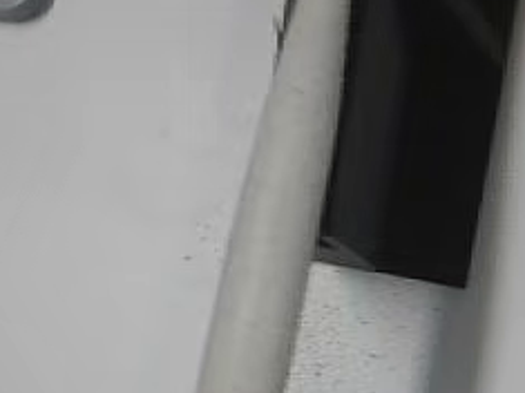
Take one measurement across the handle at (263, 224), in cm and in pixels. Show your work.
True size ≈ 1.8 cm
Opposite edges: (235, 218), (316, 235)
Size in the image = √((316 − 235)² + (235 − 218)²) = 83 px
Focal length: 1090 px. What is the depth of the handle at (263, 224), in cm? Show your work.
Distance from the camera = focal length × true size ÷ size in the image = 1090 × 1.8 ÷ 83 = 23.6 cm
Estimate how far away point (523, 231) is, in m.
0.372
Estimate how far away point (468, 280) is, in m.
0.372
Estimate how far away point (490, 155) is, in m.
0.373
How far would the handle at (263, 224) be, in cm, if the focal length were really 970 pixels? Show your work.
Distance from the camera = focal length × true size ÷ size in the image = 970 × 1.8 ÷ 83 = 21.0 cm
